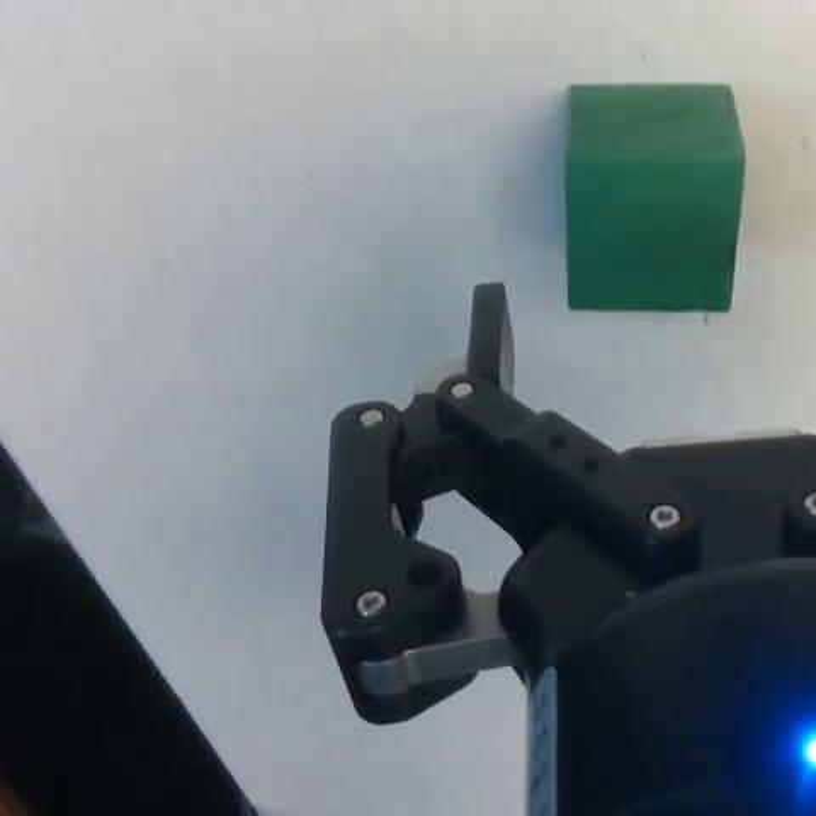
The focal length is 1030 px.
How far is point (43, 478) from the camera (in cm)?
43.8
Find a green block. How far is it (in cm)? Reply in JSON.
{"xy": [655, 152], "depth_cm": 27.5}
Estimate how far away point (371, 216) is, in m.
0.349
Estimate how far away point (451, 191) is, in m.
0.342
